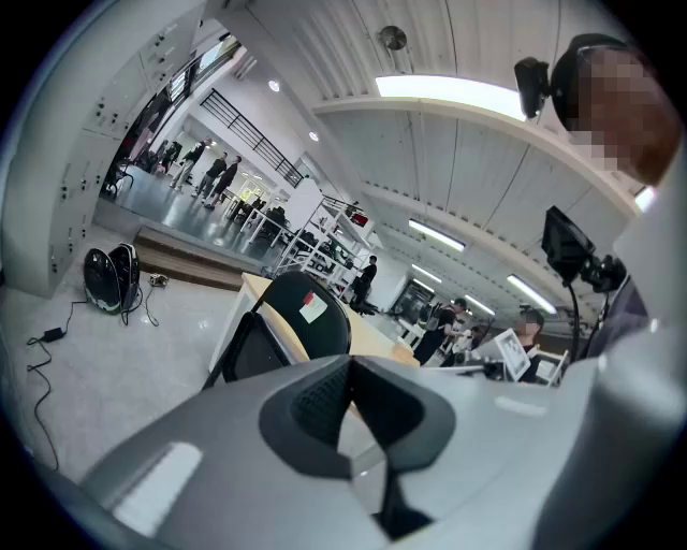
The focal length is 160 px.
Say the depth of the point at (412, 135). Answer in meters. 1.55 meters.
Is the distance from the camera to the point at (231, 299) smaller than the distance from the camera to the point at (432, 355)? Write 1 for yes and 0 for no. 1
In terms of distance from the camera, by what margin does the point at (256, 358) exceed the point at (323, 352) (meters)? 0.12 meters.
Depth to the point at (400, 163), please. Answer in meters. 2.17 meters.
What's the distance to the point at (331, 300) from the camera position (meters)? 0.48 meters.
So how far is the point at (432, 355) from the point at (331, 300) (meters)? 2.57 meters.
